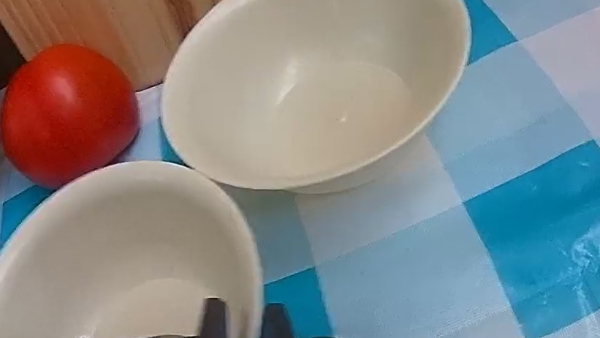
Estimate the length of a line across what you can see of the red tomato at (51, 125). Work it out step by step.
Actual size ≈ 6.9 cm
Endpoints: (9, 159), (120, 70)
Apparent size = sqrt((120 - 9)^2 + (159 - 70)^2) = 142 px
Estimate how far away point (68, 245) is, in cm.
18.6
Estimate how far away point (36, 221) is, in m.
0.184
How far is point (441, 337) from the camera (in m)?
0.156
